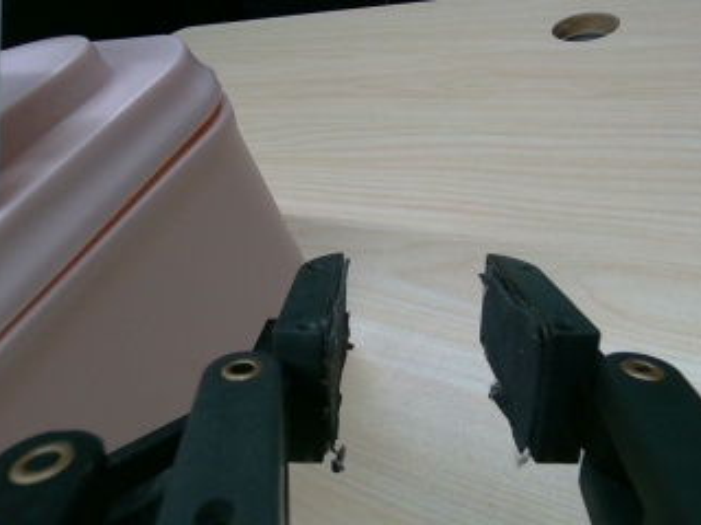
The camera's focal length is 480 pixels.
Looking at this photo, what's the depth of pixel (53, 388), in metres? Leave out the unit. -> 0.114
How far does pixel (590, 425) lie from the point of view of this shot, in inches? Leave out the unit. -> 2.8
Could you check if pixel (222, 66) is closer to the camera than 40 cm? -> No.
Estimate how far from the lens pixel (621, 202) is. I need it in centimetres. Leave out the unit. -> 24.0
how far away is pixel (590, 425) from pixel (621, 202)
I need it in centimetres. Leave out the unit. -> 20.7
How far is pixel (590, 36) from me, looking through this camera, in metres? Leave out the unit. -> 0.371
